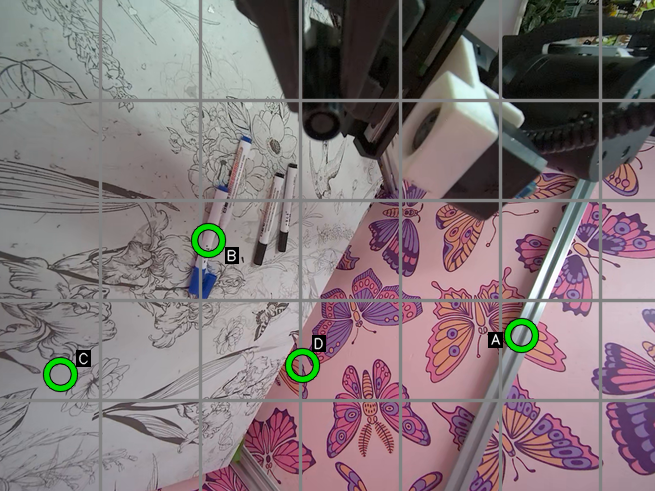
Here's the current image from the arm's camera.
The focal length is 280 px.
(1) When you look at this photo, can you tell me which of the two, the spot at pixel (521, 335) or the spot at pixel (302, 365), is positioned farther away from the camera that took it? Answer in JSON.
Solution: {"estimate": "spot at pixel (302, 365)"}
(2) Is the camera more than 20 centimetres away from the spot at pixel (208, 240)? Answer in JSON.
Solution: {"estimate": true}
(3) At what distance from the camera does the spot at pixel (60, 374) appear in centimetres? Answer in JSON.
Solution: {"estimate_cm": 27.8}
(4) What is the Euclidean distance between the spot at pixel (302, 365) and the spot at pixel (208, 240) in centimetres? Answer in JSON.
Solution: {"estimate_cm": 44.0}
